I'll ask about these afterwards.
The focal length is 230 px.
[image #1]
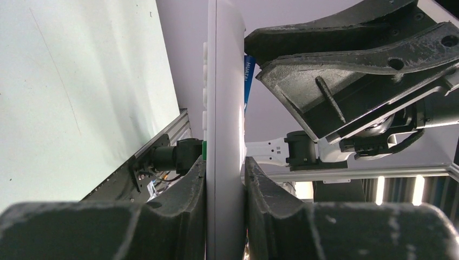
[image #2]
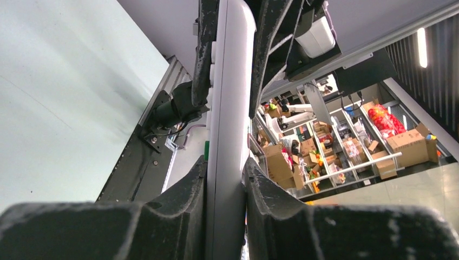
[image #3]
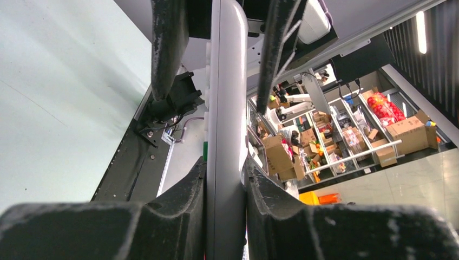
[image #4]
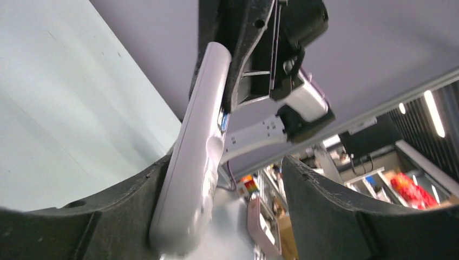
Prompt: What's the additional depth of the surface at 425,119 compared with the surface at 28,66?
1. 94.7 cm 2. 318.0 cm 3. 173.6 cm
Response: 2. 318.0 cm

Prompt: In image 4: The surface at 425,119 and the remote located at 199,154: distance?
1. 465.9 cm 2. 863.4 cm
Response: 1. 465.9 cm

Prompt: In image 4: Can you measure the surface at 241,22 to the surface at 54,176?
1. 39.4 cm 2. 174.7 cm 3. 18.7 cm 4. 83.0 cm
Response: 1. 39.4 cm

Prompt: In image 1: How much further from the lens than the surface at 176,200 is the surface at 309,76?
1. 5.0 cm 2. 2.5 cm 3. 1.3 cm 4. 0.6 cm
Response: 1. 5.0 cm

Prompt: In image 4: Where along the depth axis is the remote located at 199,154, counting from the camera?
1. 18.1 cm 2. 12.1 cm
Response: 2. 12.1 cm

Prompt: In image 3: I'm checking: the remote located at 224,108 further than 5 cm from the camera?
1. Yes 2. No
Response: 1. Yes

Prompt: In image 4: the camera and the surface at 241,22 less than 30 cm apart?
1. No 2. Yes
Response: 2. Yes

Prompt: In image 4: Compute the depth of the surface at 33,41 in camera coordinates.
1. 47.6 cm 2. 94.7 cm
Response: 1. 47.6 cm

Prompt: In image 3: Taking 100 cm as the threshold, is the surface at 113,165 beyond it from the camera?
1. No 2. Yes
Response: 1. No

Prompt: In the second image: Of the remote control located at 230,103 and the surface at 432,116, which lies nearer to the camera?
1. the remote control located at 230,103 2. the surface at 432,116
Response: 1. the remote control located at 230,103

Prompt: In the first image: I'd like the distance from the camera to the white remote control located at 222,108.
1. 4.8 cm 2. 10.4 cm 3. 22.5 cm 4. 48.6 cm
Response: 2. 10.4 cm

